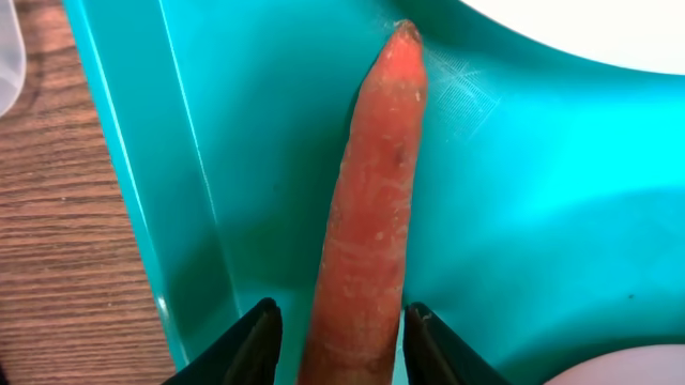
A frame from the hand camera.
**Question:** Do we move right or left to line up with the teal tray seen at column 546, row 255?
**Answer:** Right

**Question:** What is the forward (approach-axis) distance from the jaw tips to the teal tray?
**Answer:** 0.9 cm

**Question:** up or down in the cam view to aim at the teal tray
**Answer:** Up

